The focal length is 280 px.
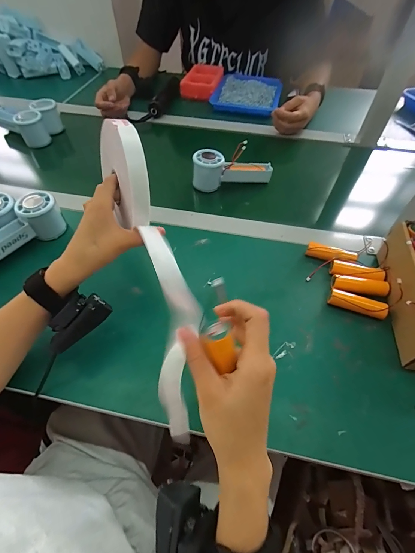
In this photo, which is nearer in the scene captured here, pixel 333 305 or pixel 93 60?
pixel 333 305

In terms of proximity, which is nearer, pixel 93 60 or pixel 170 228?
pixel 170 228

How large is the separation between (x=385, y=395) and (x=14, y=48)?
3.823ft

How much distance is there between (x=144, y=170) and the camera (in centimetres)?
31.1

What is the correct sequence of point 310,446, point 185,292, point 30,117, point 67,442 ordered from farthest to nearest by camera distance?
point 30,117 → point 67,442 → point 310,446 → point 185,292

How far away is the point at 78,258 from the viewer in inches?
11.54

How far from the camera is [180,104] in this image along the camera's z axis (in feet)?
2.514

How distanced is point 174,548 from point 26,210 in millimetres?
433

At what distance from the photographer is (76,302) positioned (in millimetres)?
295

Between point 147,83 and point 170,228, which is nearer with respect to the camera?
point 170,228

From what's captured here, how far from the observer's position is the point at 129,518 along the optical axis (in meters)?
0.330

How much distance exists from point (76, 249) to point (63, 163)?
1.638 ft

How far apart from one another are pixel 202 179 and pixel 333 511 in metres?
0.775

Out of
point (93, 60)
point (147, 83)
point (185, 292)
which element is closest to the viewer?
point (185, 292)

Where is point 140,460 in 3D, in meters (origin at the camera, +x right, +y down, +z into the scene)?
(-0.110, 0.305, 0.458)

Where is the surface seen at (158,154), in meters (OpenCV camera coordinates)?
(-0.137, -0.342, 0.778)

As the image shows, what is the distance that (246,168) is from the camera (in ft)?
1.726

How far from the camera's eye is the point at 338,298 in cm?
37.3

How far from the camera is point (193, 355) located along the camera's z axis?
0.204 m

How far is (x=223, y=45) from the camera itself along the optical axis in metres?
0.827

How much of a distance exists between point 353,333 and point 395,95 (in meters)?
0.524

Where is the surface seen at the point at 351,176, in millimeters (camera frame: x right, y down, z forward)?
(358, -248, 687)

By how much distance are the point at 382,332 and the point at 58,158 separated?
2.451 ft
